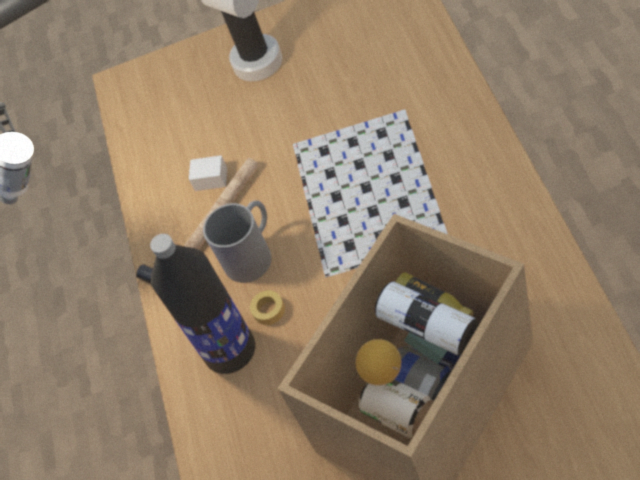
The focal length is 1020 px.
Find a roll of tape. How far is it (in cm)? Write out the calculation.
Pixel: (271, 315)
Edges: (253, 314), (281, 300)
Apparent span = sqrt((281 - 253)^2 + (314 - 300)^2) = 31 px
Physical span: about 4.9 cm
Depth = focal length * physical span / apparent span = 1020 * 4.9 / 31 = 161.2 cm
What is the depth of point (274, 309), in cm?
162.3
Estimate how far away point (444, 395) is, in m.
1.256
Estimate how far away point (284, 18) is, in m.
2.018
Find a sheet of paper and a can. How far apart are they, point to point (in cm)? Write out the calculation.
Sheet of paper: pixel (363, 187), depth: about 174.1 cm
Can: pixel (425, 317), depth: about 133.8 cm
Gap in the image plane: about 20.2 cm
Depth gap = 174.1 - 133.8 = 40.3 cm
Total distance = sqrt(gap in the image plane^2 + depth gap^2) = sqrt(20.2^2 + 40.3^2) = 45.1 cm
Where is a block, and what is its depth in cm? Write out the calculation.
Pixel: (208, 173)
Edges: (189, 176), (226, 170)
Apparent span = sqrt((226 - 189)^2 + (176 - 170)^2) = 37 px
Physical span: about 6.5 cm
Depth = focal length * physical span / apparent span = 1020 * 6.5 / 37 = 179.2 cm
